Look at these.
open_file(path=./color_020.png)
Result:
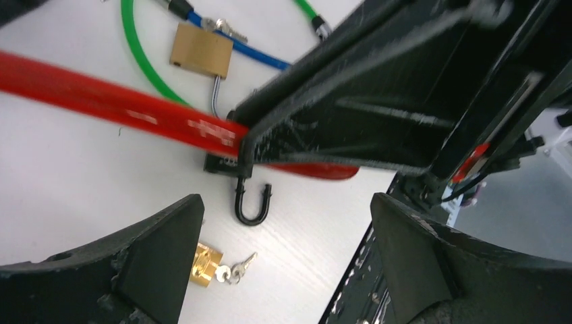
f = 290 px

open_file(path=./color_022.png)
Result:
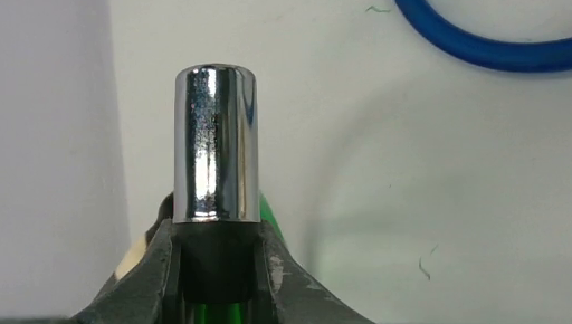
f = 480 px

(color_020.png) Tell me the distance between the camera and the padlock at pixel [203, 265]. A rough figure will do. 30 centimeters
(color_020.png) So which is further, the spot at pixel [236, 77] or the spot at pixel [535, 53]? the spot at pixel [236, 77]
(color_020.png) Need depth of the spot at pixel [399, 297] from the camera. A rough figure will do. 11 centimeters
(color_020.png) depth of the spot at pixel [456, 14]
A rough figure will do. 9 centimeters
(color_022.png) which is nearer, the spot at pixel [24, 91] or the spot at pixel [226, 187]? the spot at pixel [226, 187]
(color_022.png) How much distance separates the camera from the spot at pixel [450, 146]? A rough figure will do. 23 centimeters
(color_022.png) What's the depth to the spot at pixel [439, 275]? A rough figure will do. 24 centimeters
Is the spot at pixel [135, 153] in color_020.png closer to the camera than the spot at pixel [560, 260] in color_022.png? nope
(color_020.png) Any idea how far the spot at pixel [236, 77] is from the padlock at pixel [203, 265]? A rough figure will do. 23 centimeters
